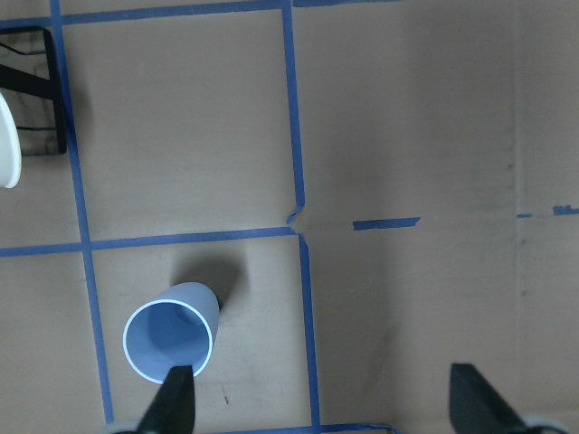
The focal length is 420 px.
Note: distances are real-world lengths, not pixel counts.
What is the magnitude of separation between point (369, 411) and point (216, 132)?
0.364m

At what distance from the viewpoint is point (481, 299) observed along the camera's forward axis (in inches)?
18.63

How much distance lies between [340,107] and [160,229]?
23.7 cm

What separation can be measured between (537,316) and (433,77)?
11.56 inches

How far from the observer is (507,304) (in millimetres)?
474

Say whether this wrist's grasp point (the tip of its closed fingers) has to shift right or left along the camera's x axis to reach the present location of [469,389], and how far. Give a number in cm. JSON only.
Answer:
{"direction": "right", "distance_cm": 4.2}

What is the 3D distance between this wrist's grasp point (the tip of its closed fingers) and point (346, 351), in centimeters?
33.7

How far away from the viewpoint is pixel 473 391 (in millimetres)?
126

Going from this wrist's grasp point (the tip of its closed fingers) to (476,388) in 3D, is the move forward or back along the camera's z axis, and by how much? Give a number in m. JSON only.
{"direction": "back", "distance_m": 0.035}

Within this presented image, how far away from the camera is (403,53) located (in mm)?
439

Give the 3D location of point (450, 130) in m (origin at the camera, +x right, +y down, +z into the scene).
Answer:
(0.169, -0.092, 0.449)

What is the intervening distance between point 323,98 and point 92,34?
249mm

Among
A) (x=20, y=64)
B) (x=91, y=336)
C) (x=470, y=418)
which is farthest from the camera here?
(x=91, y=336)

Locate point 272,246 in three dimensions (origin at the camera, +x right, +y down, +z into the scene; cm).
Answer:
(-2.3, 3.3, 46.4)

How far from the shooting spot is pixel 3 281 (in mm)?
467

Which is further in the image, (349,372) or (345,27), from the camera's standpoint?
(349,372)

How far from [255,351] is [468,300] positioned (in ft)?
0.815

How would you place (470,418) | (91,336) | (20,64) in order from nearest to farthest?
(470,418) → (20,64) → (91,336)

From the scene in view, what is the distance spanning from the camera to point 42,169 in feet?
1.481

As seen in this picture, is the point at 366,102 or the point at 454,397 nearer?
the point at 454,397

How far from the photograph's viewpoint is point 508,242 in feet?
1.525

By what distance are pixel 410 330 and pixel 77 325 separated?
0.379m

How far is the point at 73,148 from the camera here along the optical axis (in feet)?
1.472

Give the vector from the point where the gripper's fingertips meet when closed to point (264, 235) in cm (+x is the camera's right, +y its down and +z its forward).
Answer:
(-4.4, -3.7, 30.2)

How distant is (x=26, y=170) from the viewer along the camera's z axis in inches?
17.78

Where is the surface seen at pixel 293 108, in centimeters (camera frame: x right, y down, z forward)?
(0.0, -11.5, 44.6)

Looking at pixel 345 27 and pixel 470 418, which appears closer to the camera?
pixel 470 418
